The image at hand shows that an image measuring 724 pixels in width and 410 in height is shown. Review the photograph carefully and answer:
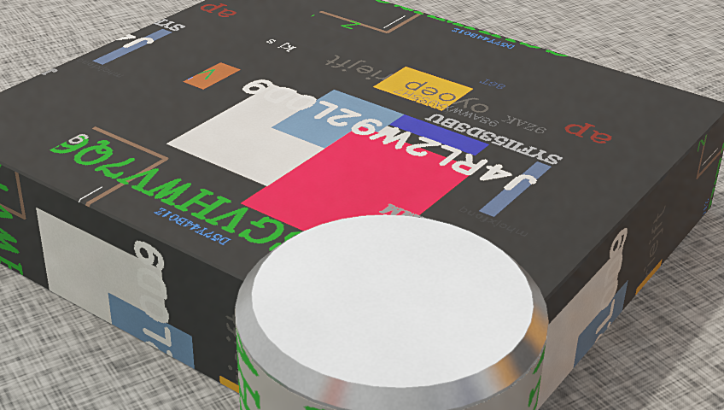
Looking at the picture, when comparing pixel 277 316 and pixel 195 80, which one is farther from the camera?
pixel 195 80

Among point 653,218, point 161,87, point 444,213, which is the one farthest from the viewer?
point 161,87

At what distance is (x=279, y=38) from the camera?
0.519 m

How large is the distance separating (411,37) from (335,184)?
0.135 meters

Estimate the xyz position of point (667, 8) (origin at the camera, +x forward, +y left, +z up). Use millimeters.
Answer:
(694, -189, 122)

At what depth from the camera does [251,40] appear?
0.516 m

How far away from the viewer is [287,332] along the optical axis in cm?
25.1

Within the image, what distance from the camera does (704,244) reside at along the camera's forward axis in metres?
0.478

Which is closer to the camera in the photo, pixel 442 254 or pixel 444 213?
pixel 442 254

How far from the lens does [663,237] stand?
1.481ft

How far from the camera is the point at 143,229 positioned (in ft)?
1.264

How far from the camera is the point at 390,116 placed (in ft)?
1.500

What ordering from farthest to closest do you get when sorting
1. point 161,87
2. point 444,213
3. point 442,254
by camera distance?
point 161,87
point 444,213
point 442,254

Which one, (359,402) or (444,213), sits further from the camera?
(444,213)

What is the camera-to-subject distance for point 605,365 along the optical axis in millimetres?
411

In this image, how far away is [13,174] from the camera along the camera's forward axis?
0.418 meters

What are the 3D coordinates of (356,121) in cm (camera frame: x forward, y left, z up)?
(45.3, 0.2, 3.4)

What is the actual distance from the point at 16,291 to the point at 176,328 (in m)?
0.082

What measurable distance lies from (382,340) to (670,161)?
22.1 centimetres

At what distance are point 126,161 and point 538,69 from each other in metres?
0.188

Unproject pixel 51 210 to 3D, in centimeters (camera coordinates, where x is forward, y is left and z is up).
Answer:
(41.3, 11.4, -0.2)

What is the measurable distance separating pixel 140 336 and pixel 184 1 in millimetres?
323

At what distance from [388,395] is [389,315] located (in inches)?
0.99
